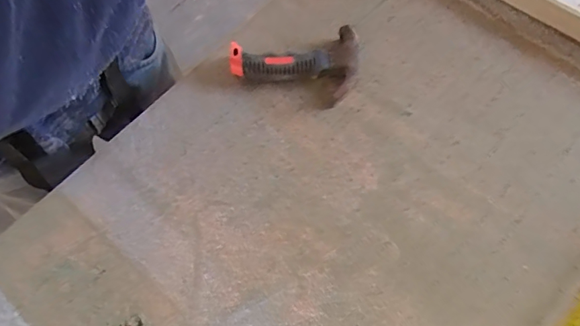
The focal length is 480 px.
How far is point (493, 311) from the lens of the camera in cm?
46.1

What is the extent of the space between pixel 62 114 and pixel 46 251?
0.162 metres

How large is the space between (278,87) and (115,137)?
0.654 feet

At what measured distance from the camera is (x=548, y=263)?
476 mm

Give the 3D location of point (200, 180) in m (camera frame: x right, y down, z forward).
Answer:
(-0.099, 0.019, 0.533)

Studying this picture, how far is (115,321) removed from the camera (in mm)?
470

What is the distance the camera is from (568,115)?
554 mm

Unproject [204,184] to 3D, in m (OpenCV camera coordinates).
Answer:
(-0.094, 0.023, 0.531)

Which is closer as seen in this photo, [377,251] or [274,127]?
[377,251]

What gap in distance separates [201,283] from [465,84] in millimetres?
379

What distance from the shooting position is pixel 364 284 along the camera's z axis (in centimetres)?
47.8

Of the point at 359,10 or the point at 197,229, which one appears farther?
the point at 359,10

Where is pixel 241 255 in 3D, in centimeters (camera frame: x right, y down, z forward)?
(-5.0, 9.6, 49.7)

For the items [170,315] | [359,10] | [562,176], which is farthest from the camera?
[359,10]

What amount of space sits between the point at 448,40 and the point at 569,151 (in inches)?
7.53

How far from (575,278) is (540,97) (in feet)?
0.703

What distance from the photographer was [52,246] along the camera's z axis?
50.2cm

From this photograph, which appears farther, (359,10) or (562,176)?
(359,10)

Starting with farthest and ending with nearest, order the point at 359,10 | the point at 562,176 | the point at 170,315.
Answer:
1. the point at 359,10
2. the point at 562,176
3. the point at 170,315

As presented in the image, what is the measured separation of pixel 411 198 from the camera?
520mm

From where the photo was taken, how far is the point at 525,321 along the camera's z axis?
45.3 centimetres

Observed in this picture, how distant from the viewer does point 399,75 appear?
592 mm

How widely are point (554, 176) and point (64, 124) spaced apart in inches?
22.19
